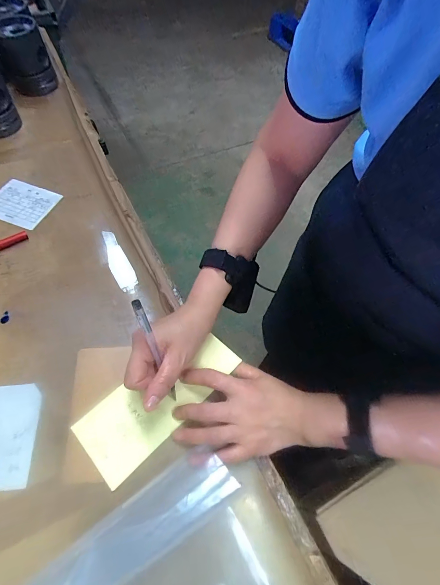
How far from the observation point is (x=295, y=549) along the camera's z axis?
0.30 meters

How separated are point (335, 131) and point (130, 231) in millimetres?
318

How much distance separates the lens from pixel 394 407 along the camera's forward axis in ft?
1.02

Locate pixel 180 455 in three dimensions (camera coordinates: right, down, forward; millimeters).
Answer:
(-43, 175, 332)

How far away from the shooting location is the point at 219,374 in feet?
1.12

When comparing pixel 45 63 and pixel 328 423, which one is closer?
pixel 328 423

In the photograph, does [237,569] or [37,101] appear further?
[37,101]

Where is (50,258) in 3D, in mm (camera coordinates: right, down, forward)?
(-256, -52, 453)

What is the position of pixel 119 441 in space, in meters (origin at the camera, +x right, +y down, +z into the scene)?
(-0.109, 0.162, 0.334)

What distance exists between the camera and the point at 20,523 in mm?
291

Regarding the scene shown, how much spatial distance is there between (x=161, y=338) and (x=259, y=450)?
0.512 feet

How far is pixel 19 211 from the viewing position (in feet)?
1.64

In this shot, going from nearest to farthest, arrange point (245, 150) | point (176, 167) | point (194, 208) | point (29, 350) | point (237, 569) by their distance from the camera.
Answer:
point (237, 569)
point (29, 350)
point (194, 208)
point (176, 167)
point (245, 150)

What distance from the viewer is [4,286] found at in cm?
42.2

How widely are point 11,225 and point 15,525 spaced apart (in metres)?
0.41

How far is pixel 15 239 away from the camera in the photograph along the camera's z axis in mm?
464

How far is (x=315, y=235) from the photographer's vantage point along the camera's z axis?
0.50 m

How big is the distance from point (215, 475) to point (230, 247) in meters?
0.24

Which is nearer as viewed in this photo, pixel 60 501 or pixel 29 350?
pixel 60 501

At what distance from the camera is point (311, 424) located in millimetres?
337

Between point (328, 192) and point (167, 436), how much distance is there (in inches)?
16.07

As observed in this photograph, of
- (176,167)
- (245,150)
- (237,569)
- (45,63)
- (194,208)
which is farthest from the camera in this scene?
(245,150)

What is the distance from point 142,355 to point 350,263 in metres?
0.29
